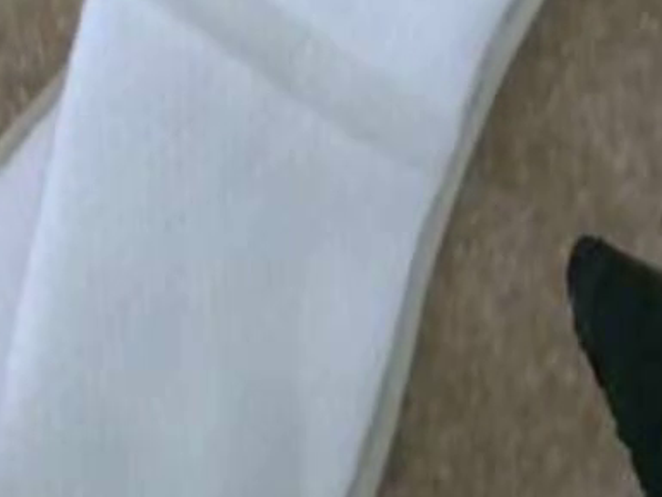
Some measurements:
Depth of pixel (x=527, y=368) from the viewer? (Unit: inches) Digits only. 8.4
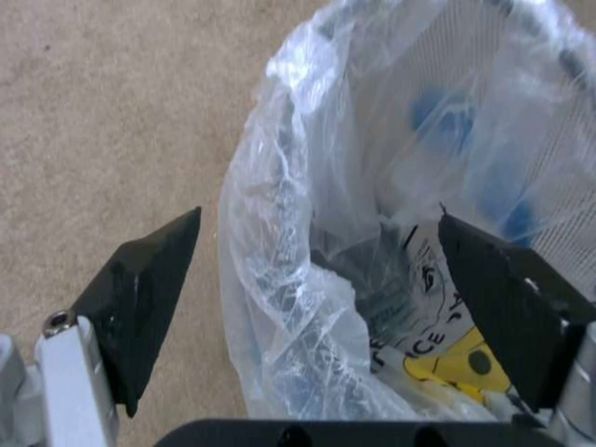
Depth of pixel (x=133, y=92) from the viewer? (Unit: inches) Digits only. 17.4
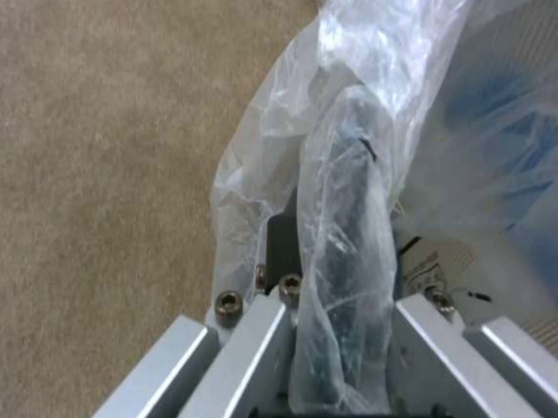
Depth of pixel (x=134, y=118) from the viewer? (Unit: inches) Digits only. 17.2
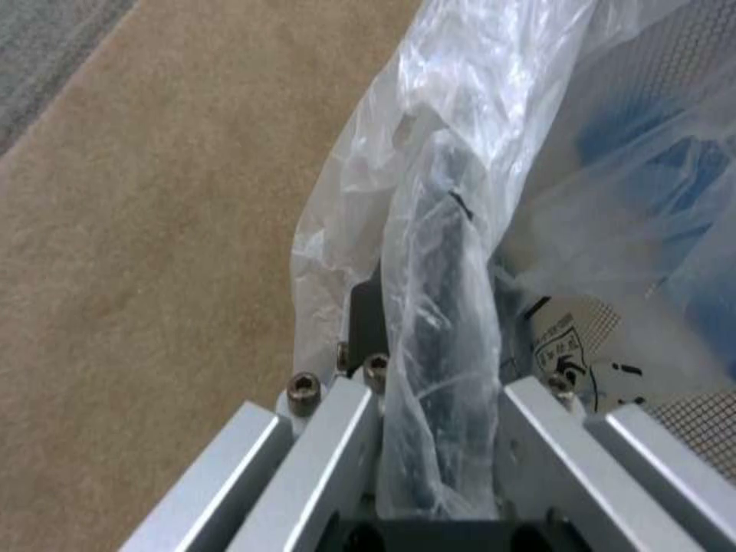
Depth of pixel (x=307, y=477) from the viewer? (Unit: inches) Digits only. 2.7
